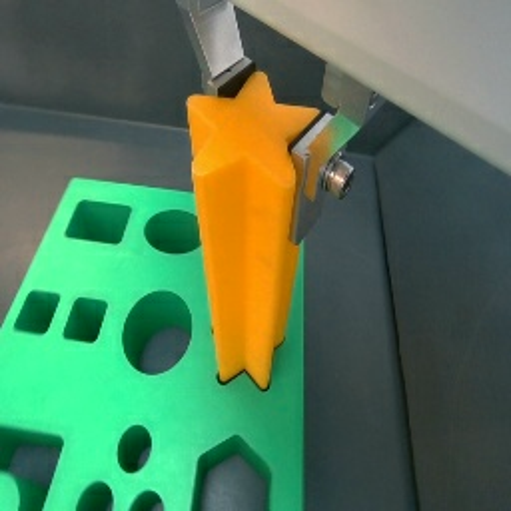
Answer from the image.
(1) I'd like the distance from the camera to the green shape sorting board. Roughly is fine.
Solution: 233 millimeters, roughly.
